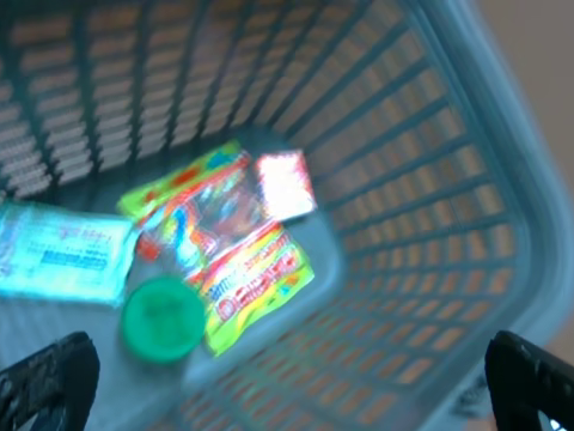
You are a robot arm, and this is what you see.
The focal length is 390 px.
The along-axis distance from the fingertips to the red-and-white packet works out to 0.356m.
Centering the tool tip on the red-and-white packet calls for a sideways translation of 0.020m left.
